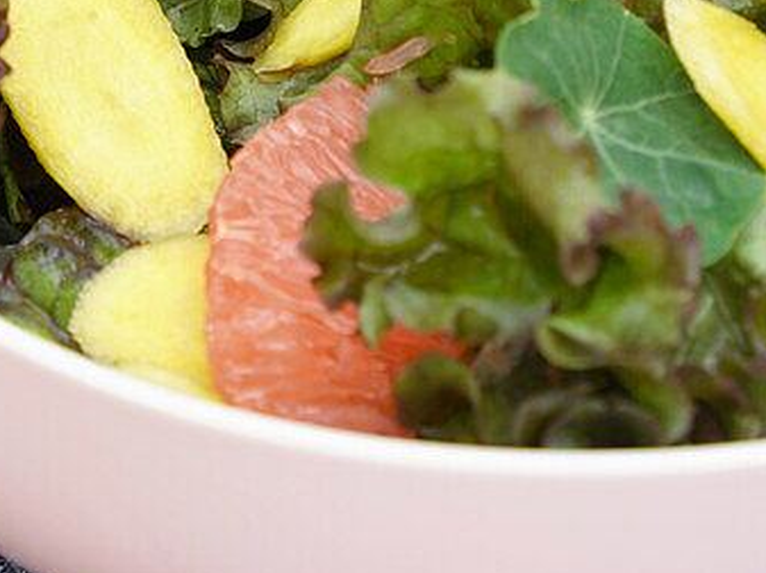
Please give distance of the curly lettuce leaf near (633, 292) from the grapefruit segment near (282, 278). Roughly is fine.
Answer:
49 millimeters
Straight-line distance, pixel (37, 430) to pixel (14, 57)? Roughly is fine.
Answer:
68 millimeters
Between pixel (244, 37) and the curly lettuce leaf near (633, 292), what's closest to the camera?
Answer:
The curly lettuce leaf near (633, 292)
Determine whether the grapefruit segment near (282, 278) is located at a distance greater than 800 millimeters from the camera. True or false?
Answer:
False
